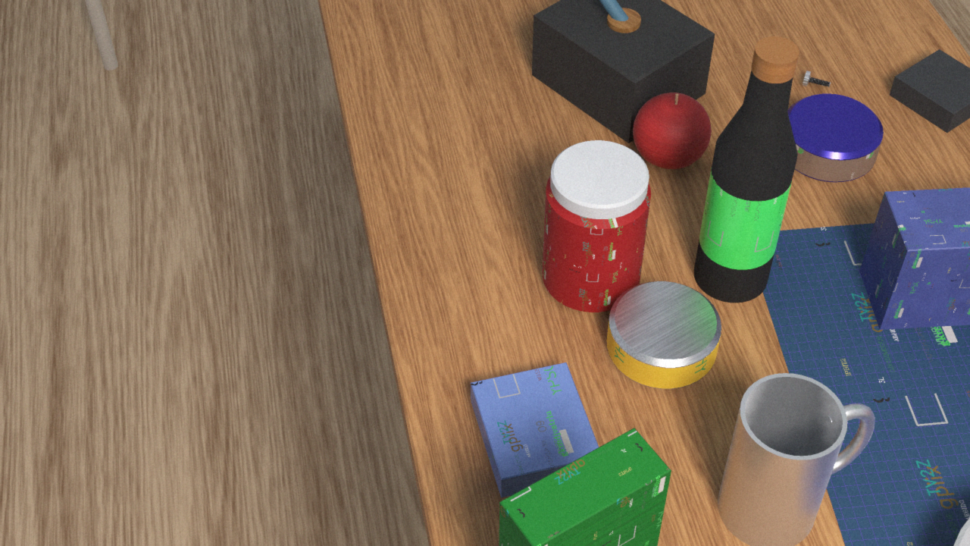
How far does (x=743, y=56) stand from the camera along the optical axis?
1.244 metres

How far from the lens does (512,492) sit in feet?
3.005

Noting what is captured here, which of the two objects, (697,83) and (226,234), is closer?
(697,83)

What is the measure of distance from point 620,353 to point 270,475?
3.503 feet

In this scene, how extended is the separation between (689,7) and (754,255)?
0.392 m

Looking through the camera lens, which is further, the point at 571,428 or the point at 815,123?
the point at 815,123

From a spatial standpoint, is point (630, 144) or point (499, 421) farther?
point (630, 144)

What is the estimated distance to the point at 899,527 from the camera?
0.901 metres

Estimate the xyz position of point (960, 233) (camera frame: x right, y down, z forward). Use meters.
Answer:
(0.352, -0.029, 0.960)

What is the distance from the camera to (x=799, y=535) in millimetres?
884

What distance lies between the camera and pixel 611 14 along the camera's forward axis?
1.154 m

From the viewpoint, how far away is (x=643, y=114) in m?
1.113

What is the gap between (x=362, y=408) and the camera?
2005 mm

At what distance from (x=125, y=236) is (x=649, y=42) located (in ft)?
4.451

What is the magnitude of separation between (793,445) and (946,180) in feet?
1.173

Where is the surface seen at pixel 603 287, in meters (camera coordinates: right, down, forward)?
(0.092, 0.011, 1.002)

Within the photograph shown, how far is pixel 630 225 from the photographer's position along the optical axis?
0.960m

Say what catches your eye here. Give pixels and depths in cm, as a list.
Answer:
- bolt (814, 80): 120.7 cm
- box (531, 425): 93.0 cm
